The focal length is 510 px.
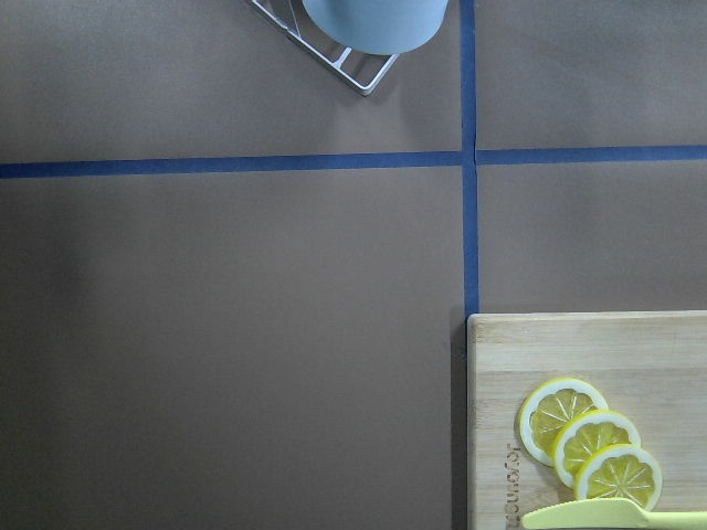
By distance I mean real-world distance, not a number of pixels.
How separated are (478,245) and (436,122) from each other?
87 mm

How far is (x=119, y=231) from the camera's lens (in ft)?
1.123

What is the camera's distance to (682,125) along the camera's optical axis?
340mm

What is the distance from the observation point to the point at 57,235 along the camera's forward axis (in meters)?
0.342

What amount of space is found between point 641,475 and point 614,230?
159 mm

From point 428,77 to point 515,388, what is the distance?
8.31 inches

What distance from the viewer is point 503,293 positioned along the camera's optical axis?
0.344 m

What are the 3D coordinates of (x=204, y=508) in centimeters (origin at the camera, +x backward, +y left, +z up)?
(-34.8, 10.1, -16.3)

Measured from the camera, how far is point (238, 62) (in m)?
0.339

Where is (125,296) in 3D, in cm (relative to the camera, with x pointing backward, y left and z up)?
(-34.4, 15.3, -1.9)

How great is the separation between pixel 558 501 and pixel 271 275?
24.0 cm

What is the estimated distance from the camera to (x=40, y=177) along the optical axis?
0.342m

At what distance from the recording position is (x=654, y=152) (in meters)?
0.341

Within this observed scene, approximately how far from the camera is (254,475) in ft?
1.141

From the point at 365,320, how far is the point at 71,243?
0.666 ft

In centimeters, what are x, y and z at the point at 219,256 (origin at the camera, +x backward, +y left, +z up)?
(-34.3, 9.0, 0.8)

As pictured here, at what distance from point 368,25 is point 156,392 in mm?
264

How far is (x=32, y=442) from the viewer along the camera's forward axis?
0.347m
